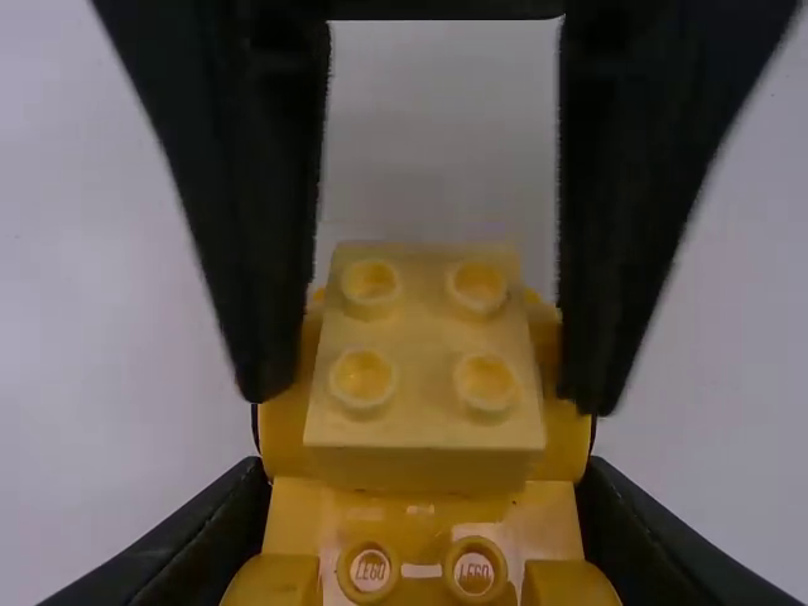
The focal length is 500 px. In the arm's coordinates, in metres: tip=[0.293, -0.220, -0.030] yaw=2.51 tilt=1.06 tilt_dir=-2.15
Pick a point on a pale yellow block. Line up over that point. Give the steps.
Pale yellow block: pixel (428, 331)
Going straight down, the gripper lands at: (417, 486)
Error right in the image ≈ 0.006 m
Error up in the image ≈ 0.014 m
Image right, in the arm's axes = (cos(yaw), sin(yaw)) = (cos(2.51), sin(2.51)) = (-0.807, 0.590)
Image up, in the arm's axes = (-sin(yaw), cos(yaw)) = (-0.590, -0.807)
Move = error right × image right + error up × image up = 0.006 × (-0.807, 0.590) + 0.014 × (-0.590, -0.807) = (-0.013, -0.008) m
Goal = tip + move = (0.293, -0.220) + (-0.013, -0.008) = (0.280, -0.228) m
Length of the move = √((-0.013)² + (-0.008)²) = 0.015 m
Lined up before the move (within 0.02 m)? 0.015 < 0.02, so yes
